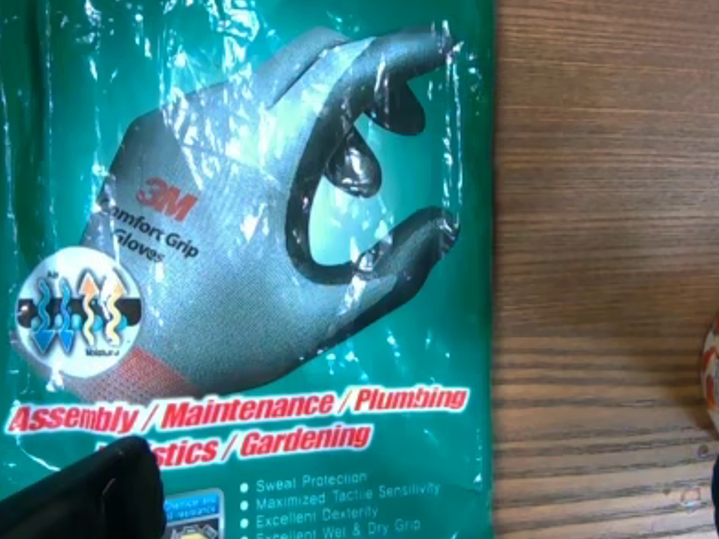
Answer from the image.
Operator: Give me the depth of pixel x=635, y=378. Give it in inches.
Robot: Depth: 7.4 inches.
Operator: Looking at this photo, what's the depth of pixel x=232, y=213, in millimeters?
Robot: The depth is 160 millimeters.
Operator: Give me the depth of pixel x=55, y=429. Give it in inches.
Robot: 6.2 inches, roughly.
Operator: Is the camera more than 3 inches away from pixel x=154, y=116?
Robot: Yep
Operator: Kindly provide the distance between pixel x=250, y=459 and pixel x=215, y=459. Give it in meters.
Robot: approx 0.009 meters
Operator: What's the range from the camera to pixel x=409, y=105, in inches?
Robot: Close to 6.5 inches.
